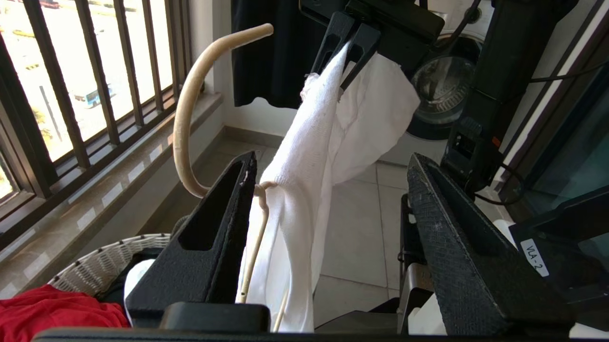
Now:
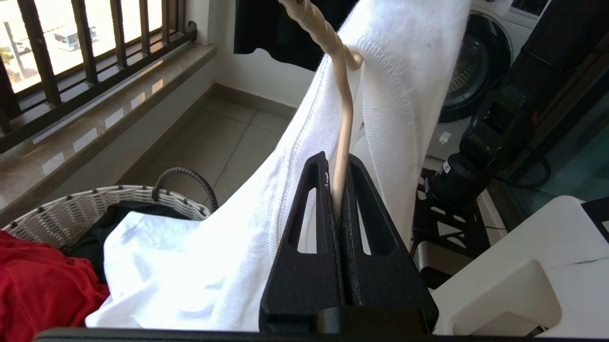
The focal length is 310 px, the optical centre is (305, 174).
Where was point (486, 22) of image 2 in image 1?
[473, 42]
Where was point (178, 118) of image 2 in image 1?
[193, 163]
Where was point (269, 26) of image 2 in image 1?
[261, 80]
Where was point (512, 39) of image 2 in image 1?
hidden
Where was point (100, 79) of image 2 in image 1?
[121, 139]
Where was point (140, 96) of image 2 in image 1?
[157, 148]
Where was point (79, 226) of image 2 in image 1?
[110, 274]
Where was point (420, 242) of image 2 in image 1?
[410, 264]
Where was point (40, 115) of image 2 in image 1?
[74, 179]
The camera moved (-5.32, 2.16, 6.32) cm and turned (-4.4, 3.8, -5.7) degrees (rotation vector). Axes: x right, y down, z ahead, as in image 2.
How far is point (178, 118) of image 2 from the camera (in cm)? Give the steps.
In image 1: (193, 163)
Lens distortion: small
Corrected for the turn = (193, 163) rotated by (4.4, -3.8, 5.7) degrees = (171, 126)
Parallax in y = 126 - 118 = 8 px, too small to triangulate
Estimated depth ≈ 122.3 cm
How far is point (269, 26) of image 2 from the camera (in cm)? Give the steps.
In image 1: (261, 80)
Lens distortion: small
Corrected for the turn = (261, 80) rotated by (4.4, -3.8, 5.7) degrees = (249, 47)
Parallax in y = 47 - 26 = 21 px
Pixels from centre = 47 - 174 = -127 px
Depth = (focal length · move down - pixels from centre · move ahead) / parallax = (310 · 2.16 - (-127) · 6.32) / 21 = (669.6 - (-802.64)) / 21 = 1472.24 / 21 = 70.1 cm
